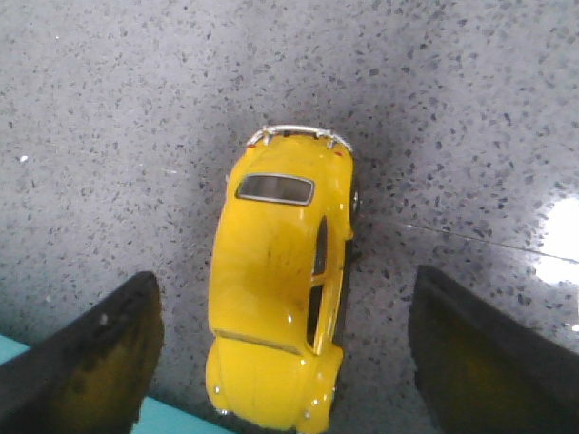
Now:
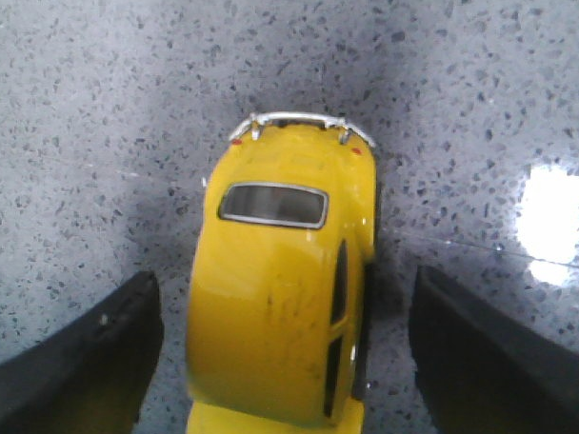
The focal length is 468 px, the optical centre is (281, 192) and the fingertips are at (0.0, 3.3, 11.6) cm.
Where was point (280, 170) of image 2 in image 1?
[281, 165]
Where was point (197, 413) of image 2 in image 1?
[217, 345]
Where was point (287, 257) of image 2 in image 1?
[282, 224]
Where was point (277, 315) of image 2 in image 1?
[274, 264]
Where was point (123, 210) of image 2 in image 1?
[164, 199]
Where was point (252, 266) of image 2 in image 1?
[258, 230]
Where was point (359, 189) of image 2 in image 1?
[339, 182]
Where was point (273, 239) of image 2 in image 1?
[273, 212]
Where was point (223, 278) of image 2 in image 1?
[239, 235]
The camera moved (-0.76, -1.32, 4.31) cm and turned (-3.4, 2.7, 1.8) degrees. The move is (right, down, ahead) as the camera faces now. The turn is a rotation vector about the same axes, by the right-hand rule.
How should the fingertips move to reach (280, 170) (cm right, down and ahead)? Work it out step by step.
Same point in image 1: (281, 165)
Lens distortion: small
With the camera's turn undone = (281, 165) rotated by (3.4, -2.7, -1.8) degrees = (258, 137)
Shift in y = 137 - 170 = -33 px
Pixels from centre = 137 - 192 = -55 px
Depth = (focal length * move down - pixels from centre * move ahead) / shift = (468 * (-1.32) - (-55) * 4.31) / (-33) = (-617.76 - (-237.05)) / (-33) = -380.71 / (-33) = 11.5 cm
Right of the camera = (x - centre x) * depth / focal length = (280 - 281) * 11.5 / 468 = 0.0 cm
Down from the camera = (y - centre y) * depth / focal length = (170 - 192) * 11.5 / 468 = -0.5 cm
From the fingertips = (right, down, depth) - fingertips = (0.0, -0.5, 11.5) - (0.0, 3.3, 11.6) = (0.0, -3.8, -0.1) cm
Between the fingers? no
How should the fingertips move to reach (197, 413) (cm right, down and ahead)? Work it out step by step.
Same point in image 1: (217, 345)
Lens distortion: small
With the camera's turn undone = (217, 345) rotated by (3.4, -2.7, -1.8) degrees = (200, 318)
Shift in y = 318 - 413 = -95 px
Pixels from centre = 318 - 192 = 126 px
Depth = (focal length * move down - pixels from centre * move ahead) / shift = (468 * (-1.32) - 126 * 4.31) / (-95) = (-617.76 - 543.06) / (-95) = -1160.82 / (-95) = 12.2 cm
Right of the camera = (x - centre x) * depth / focal length = (197 - 281) * 12.2 / 468 = -2.2 cm
Down from the camera = (y - centre y) * depth / focal length = (413 - 192) * 12.2 / 468 = 5.8 cm
From the fingertips = (right, down, depth) - fingertips = (-2.2, 5.8, 12.2) - (0.0, 3.3, 11.6) = (-2.2, 2.5, 0.6) cm
Between the fingers? no
